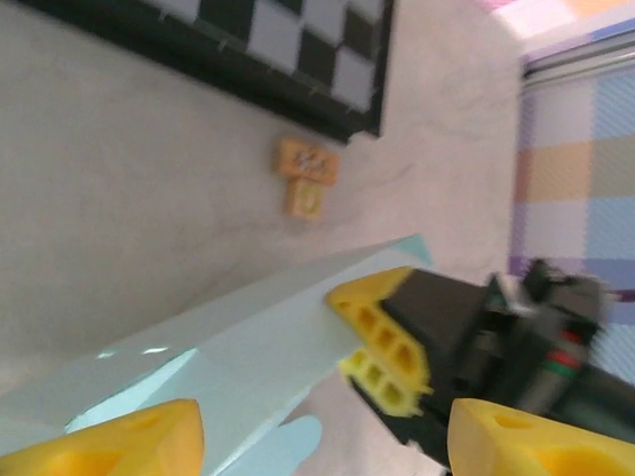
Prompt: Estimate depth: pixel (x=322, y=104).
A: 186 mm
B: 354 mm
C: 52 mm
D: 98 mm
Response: B

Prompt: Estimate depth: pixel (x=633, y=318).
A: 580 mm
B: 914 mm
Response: A

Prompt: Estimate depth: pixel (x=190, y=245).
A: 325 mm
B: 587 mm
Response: A

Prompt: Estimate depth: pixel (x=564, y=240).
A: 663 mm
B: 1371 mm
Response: A

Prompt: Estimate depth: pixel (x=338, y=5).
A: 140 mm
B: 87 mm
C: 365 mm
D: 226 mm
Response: C

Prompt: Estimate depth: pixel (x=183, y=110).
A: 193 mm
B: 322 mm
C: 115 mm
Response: B

